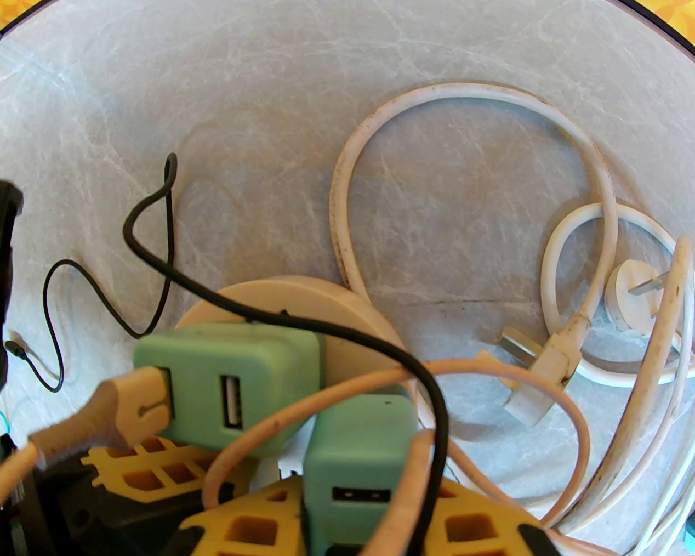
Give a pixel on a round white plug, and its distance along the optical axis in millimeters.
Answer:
(630, 299), 115 millimeters

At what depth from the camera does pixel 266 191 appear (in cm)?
15.3

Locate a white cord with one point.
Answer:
(477,95)

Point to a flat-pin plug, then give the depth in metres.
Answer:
(544,376), 0.112 metres

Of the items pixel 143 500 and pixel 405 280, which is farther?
pixel 405 280

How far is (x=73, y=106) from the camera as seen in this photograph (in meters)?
0.162

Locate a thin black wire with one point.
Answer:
(165, 270)

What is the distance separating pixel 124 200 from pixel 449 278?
6.34 inches

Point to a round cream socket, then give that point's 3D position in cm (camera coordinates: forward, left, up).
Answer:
[346,310], at (11.3, 0.0, -1.0)

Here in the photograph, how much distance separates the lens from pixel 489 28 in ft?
0.479

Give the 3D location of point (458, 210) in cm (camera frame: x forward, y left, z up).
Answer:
(14.7, -4.6, 2.8)

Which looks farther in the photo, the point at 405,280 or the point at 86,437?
the point at 405,280

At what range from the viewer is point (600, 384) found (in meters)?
0.139

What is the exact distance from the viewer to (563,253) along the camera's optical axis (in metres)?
0.144

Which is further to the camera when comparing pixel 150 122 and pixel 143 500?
pixel 150 122

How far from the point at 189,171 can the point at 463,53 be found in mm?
144

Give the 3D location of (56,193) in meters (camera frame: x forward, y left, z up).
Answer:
(0.162, 0.176, 0.055)

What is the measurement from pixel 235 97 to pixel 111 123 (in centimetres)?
8.0

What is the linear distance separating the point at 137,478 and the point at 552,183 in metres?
0.192

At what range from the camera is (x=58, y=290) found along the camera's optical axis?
0.161 meters

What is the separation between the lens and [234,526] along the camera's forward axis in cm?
6.1

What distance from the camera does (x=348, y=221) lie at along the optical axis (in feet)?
0.493
